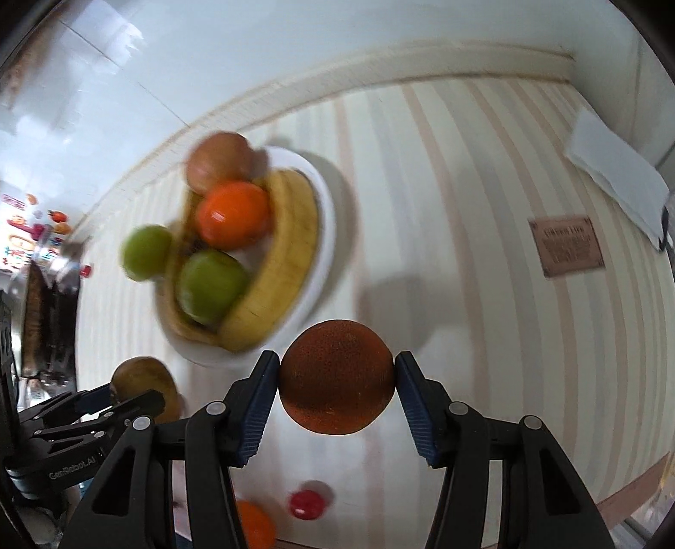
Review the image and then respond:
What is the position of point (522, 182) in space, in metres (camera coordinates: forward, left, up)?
(0.181, -0.162, 0.083)

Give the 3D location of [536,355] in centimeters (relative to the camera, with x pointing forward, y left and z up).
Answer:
(14.7, -14.6, -5.6)

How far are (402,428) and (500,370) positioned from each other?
0.267 ft

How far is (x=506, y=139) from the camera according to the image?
0.640 ft

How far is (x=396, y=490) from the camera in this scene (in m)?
0.15

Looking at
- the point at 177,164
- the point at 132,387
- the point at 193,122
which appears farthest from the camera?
the point at 177,164

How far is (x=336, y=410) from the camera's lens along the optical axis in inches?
3.81

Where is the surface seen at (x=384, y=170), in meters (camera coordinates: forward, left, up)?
(0.223, -0.042, 0.093)

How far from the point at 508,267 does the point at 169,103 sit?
1.354 feet

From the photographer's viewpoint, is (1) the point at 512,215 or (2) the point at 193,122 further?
(2) the point at 193,122

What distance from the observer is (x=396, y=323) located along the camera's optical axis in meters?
0.19

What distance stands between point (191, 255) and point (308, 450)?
0.661 feet

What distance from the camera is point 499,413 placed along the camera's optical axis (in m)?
0.14

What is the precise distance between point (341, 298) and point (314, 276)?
0.102ft

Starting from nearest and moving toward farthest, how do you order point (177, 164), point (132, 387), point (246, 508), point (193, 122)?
point (132, 387) → point (246, 508) → point (193, 122) → point (177, 164)

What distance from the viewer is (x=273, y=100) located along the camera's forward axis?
0.27m

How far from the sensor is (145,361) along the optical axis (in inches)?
6.08

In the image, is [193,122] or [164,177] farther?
[164,177]

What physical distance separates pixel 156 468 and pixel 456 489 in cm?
7.6

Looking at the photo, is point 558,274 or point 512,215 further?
point 512,215

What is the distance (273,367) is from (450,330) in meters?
0.13

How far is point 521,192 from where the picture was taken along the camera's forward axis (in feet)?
0.59

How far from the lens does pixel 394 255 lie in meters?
0.20
